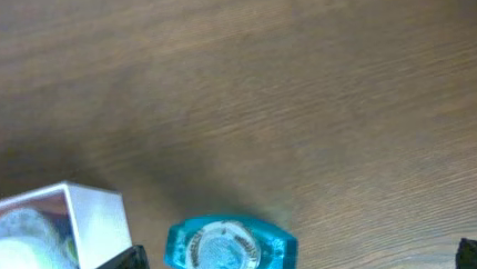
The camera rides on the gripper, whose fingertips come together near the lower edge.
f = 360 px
> Determine the left-right offset of the bottle at (233, 252) from the fingertips. Give it in inches. Tell me briefly.
Just about 1.0in left.
> Tell me the along-axis distance from the gripper's tips to the bottle at (233, 252). Give it in inches. Tell me briefly.
2.0in ahead.
